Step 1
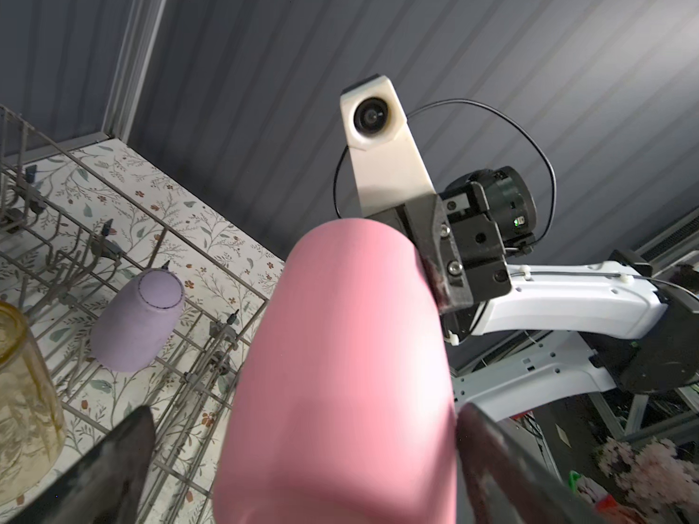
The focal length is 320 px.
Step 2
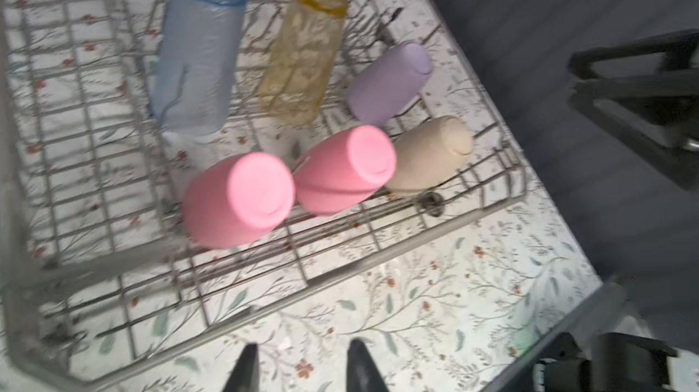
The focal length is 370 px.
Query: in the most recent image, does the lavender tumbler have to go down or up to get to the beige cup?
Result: down
